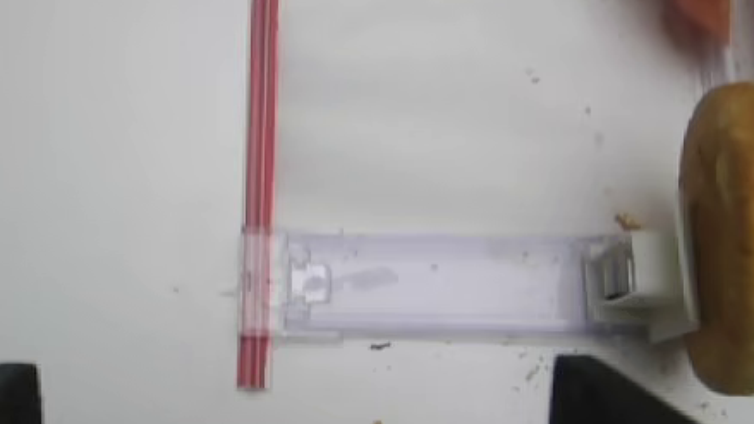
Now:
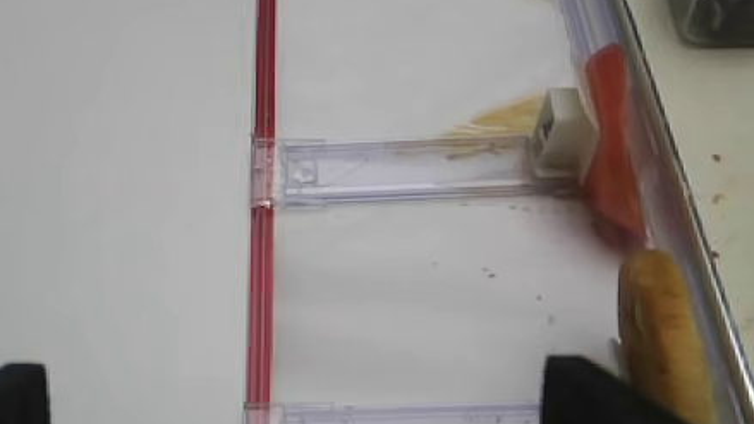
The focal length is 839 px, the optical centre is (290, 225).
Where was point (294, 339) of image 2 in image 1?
[299, 150]
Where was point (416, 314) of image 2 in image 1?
[443, 126]
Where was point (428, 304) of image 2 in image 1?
[458, 114]
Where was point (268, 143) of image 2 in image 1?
out of view
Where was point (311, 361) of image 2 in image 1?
[318, 178]
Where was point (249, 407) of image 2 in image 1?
[248, 232]
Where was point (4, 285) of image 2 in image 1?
out of view
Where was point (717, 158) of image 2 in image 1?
out of view
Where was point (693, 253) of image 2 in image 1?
out of view
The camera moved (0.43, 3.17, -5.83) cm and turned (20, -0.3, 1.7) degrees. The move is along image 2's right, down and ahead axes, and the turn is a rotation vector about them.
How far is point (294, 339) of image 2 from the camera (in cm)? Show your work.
In image 1: (299, 150)
Lens distortion: small
Corrected for the turn = (299, 150) rotated by (-20, 0.3, -1.7) degrees = (306, 448)
Disparity in y = 448 − 339 = 109 px
Pixels from centre = 448 − 225 = 223 px
Depth = (focal length × move down − pixels from centre × move ahead) / disparity = (839 × 3.17 − 223 × (-5.83)) / 109 = (2659.63 − (-1300.09)) / 109 = 3959.72 / 109 = 36.3 cm
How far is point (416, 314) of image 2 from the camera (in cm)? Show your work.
In image 1: (443, 126)
Lens distortion: small
Corrected for the turn = (443, 126) rotated by (-20, 0.3, -1.7) degrees = (452, 418)
Disparity in y = 418 − 314 = 104 px
Pixels from centre = 418 − 225 = 193 px
Depth = (focal length × move down − pixels from centre × move ahead) / disparity = (839 × 3.17 − 193 × (-5.83)) / 104 = (2659.63 − (-1125.19)) / 104 = 3784.82 / 104 = 36.4 cm
